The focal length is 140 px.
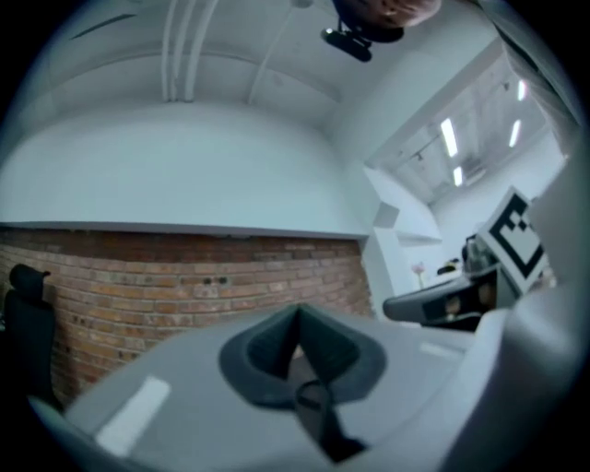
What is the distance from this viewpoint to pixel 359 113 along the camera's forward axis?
1.13 m

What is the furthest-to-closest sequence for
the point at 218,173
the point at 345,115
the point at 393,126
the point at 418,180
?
the point at 418,180
the point at 345,115
the point at 393,126
the point at 218,173

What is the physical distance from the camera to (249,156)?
0.82m

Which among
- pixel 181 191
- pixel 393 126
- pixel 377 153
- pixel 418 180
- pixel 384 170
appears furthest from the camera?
pixel 418 180

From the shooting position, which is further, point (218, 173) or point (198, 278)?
point (218, 173)

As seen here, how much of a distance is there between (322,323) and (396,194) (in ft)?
8.98

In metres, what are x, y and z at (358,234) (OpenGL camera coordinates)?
(0.477, 0.015, -0.997)

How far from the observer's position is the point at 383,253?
94.7 cm

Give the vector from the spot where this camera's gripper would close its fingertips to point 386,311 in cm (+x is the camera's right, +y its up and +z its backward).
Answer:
(10.0, -3.5, -2.5)

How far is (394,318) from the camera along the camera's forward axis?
130 millimetres

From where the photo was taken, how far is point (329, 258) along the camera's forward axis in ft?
3.08

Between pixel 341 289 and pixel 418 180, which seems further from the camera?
pixel 418 180

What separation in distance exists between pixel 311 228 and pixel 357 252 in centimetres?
55.8

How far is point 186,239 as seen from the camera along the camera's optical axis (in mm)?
586

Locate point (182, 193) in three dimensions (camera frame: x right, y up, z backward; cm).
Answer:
(-53.2, 20.5, -53.3)

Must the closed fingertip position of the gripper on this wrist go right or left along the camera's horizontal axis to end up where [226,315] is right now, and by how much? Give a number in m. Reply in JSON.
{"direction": "left", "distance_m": 0.318}

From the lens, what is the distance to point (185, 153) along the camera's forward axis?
0.61 meters

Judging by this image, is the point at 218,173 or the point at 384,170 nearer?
the point at 218,173

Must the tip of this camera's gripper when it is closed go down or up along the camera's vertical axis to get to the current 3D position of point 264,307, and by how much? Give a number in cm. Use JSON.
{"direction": "down", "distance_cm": 29.6}

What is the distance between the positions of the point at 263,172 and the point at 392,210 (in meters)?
1.10

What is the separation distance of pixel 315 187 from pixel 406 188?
309.8 cm

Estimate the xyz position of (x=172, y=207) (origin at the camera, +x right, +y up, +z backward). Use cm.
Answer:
(-53.8, 12.7, -48.9)

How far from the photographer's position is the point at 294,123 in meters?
1.40

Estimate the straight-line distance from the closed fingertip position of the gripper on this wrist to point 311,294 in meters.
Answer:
0.72

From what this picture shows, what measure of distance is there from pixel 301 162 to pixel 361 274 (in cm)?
102.4

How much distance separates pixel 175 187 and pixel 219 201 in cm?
23.9

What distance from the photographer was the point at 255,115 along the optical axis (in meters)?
1.11
